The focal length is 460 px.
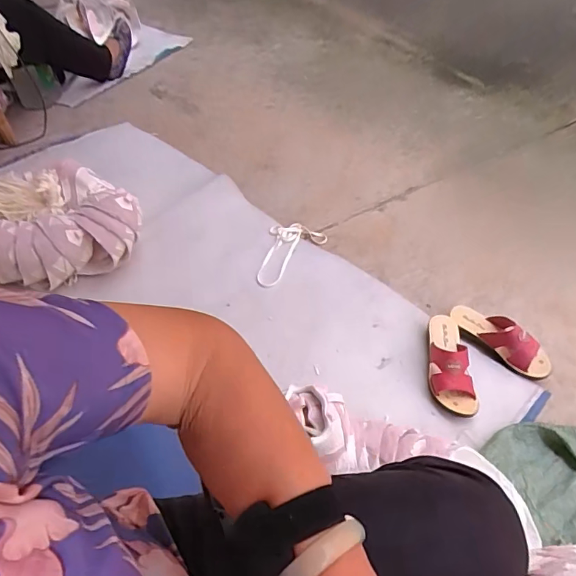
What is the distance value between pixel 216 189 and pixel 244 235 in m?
0.20

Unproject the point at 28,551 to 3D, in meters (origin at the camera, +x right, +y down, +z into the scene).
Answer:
(-0.109, 0.111, 0.193)

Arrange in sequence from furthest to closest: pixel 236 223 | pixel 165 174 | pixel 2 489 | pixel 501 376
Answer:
pixel 165 174 → pixel 236 223 → pixel 501 376 → pixel 2 489

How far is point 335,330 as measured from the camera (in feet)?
3.44

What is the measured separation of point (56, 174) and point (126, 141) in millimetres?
460

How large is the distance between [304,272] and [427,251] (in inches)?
12.84

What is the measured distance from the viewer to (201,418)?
0.28 meters

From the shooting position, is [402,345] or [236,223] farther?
[236,223]

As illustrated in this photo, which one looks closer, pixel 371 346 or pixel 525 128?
pixel 371 346

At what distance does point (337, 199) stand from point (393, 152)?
312 mm

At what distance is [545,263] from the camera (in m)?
1.18

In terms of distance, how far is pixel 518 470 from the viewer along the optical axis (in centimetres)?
82.6

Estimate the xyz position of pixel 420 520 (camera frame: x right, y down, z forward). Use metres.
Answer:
(0.098, 0.173, 0.333)

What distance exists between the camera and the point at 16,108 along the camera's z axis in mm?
1633

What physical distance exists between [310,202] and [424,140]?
517mm

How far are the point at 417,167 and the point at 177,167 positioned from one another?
2.500 feet

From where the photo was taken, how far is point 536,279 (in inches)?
44.44

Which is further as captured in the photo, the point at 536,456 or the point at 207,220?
the point at 207,220

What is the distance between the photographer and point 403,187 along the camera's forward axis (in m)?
1.40

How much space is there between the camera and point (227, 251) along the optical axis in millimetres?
1260

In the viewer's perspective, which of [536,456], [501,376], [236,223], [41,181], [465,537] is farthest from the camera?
[236,223]

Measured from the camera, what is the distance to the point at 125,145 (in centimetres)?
150.5

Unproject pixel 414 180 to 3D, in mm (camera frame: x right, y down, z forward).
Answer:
(395, -335, 1417)
